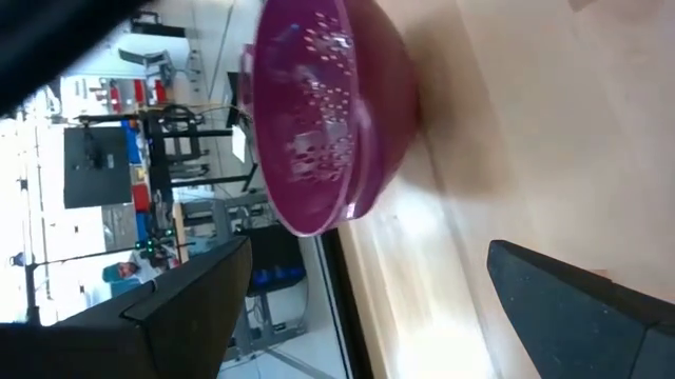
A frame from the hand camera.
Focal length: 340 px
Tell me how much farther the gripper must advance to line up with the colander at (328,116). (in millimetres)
Approx. 149mm

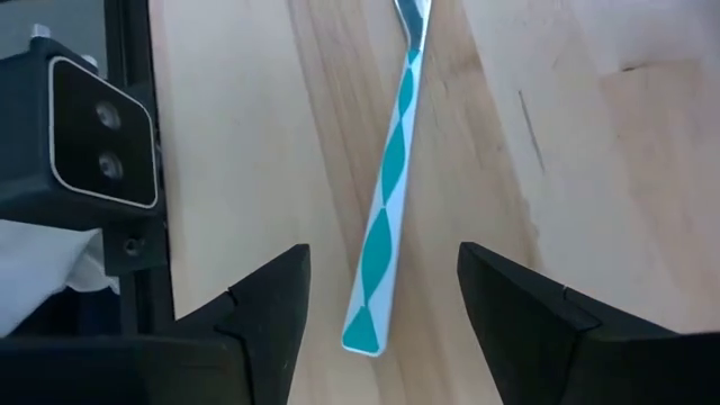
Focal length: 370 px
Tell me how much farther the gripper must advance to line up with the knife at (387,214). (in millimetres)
Approx. 26mm

